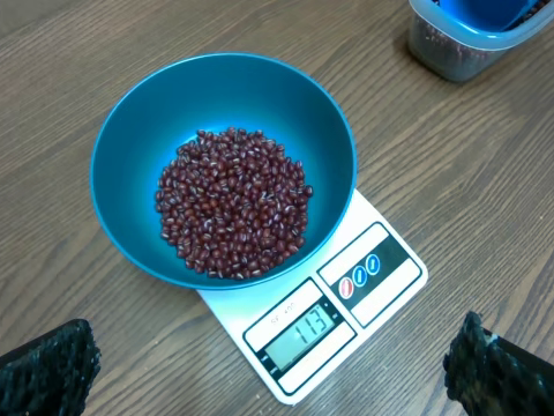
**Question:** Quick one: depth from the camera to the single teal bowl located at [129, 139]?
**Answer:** roughly 26.3 centimetres

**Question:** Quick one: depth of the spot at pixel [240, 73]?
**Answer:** roughly 27.6 centimetres

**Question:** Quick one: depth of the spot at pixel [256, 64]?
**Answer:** roughly 26.8 centimetres

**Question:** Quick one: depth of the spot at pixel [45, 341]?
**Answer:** roughly 7.9 centimetres

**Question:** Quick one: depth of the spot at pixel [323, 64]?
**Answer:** roughly 39.5 centimetres

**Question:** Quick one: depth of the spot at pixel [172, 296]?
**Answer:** roughly 30.2 centimetres

